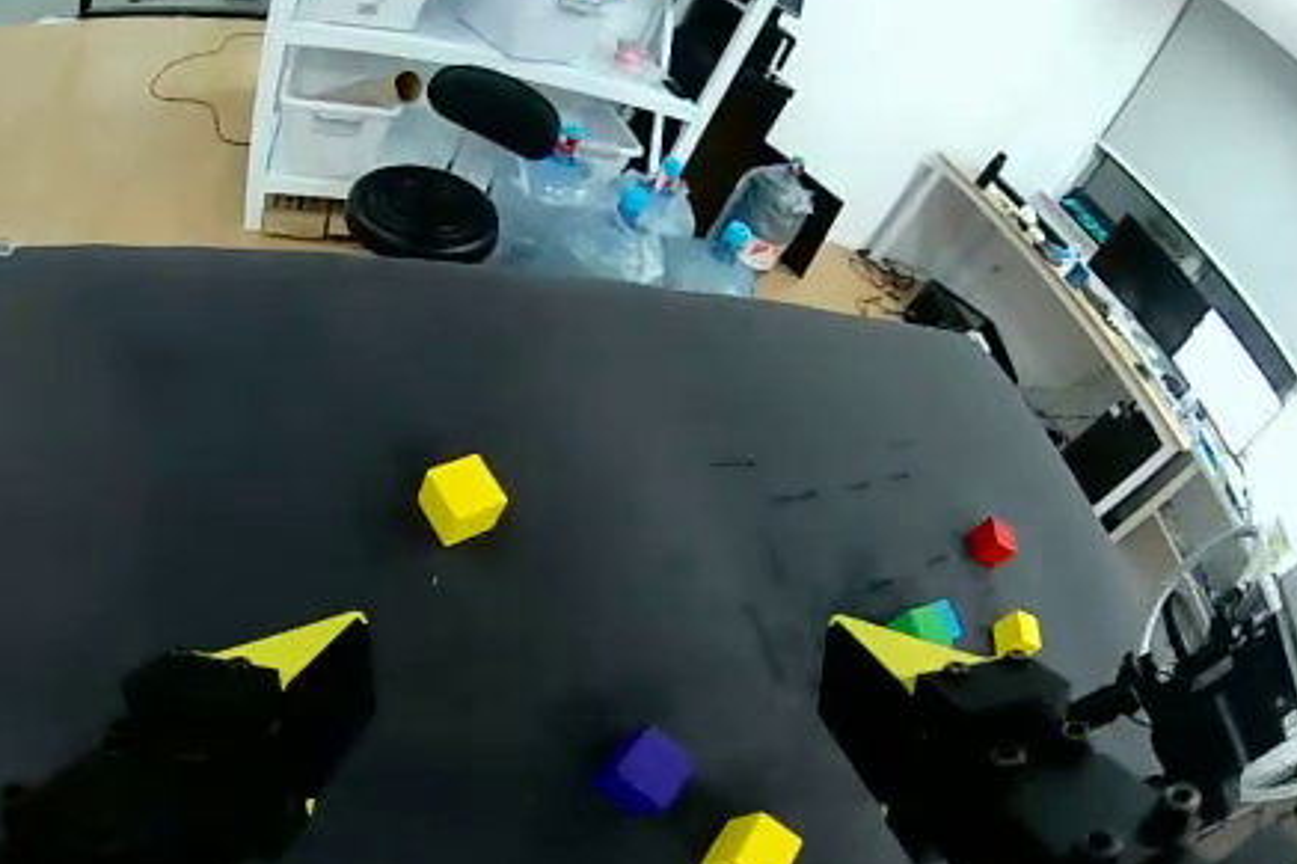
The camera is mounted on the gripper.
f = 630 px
<question>To grab the yellow cube at pixel (464, 500) from the side while staying clear of the red cube at pixel (992, 544), approach from its left or right side, camera's view?</question>
<answer>left</answer>
<question>Seen from the reverse side of a transparent slide of this photo, which side of the purple cube at pixel (648, 770) is the red cube at pixel (992, 544) on: left or right?</question>
<answer>left</answer>
<question>Suppose someone stood far beyond both objects, looking straight back toward the camera. Which would be nearer to them, the red cube at pixel (992, 544) or the purple cube at pixel (648, 770)?</question>
<answer>the red cube</answer>
<question>In a re-render with exponential distance fog, which would show weaker contrast, the red cube at pixel (992, 544) or the yellow cube at pixel (464, 500)?</question>
<answer>the red cube</answer>
